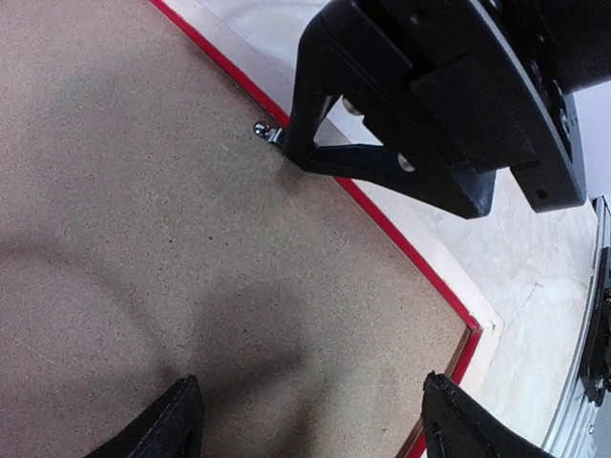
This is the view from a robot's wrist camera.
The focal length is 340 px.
The distance from the camera to pixel column 120, row 246 is 10.4 cm.
In this photo, of pixel column 205, row 116 and pixel column 31, row 381, the one closer to the camera is pixel column 31, row 381.
The distance of pixel column 577, row 360 from pixel column 31, row 381 is about 37.5 cm.
Comparing how far pixel column 124, row 69 and pixel column 489, row 286 are from the camera, the nearer is pixel column 124, row 69.
Measured from the camera, pixel column 154, row 128 is 12.1 cm away.
The distance of pixel column 205, row 116 from pixel column 124, row 69 is about 4.6 cm.
In the real scene, pixel column 120, row 246 and pixel column 154, row 128 are separated by 4.9 cm, point to point.
